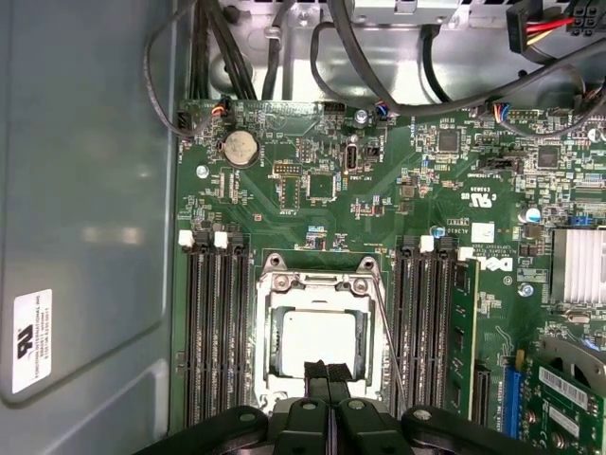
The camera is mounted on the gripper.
The real-world distance between the spot at pixel (193,227) and the spot at pixel (112,162) is approximately 7.3 centimeters.
Of the cpu cover seen at (317,284) and the case wall seen at (84,208), the camera is farther from the cpu cover.
Looking through the camera, the spot at pixel (523,70) is about 23.1 centimeters away.
Measured from the camera, the spot at pixel (193,227) is 22.8 centimeters away.
In this image, the depth of the thin metal locking lever seen at (391,347) is roughly 22.0 centimeters.
The spot at pixel (112,162) lies at roughly 16.4 centimeters from the camera.
The cpu cover seen at (317,284) and the thin metal locking lever seen at (391,347) are 5.7 centimeters apart.
